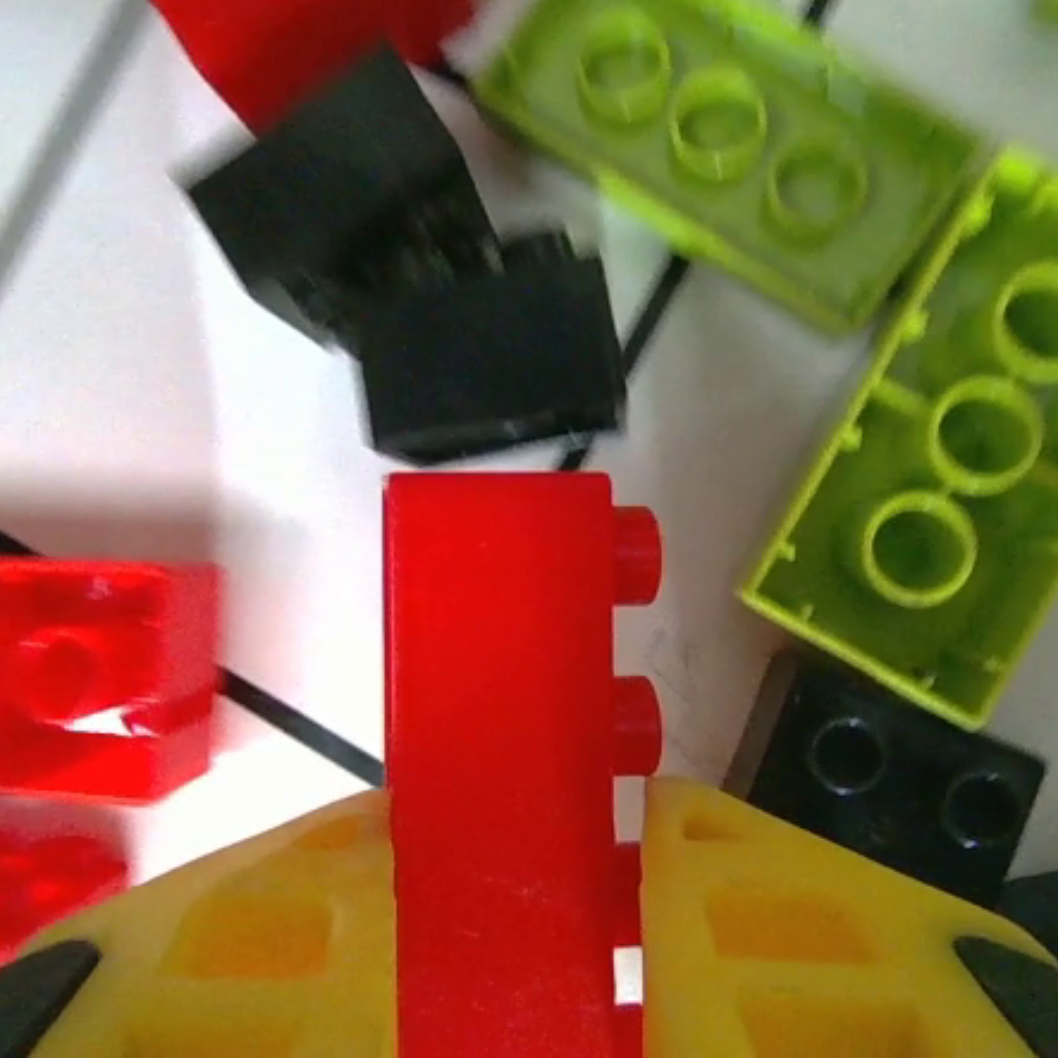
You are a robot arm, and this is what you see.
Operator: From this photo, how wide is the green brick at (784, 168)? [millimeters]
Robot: About 33 mm, judging by the image.
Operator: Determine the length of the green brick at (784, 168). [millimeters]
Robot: 63 mm end to end.
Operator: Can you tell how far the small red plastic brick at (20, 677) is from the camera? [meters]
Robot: Approximately 0.127 m.
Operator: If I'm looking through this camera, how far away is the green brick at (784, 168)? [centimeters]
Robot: The camera is 12.9 cm from the green brick at (784, 168).
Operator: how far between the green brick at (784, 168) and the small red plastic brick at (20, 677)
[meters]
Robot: About 0.126 m.
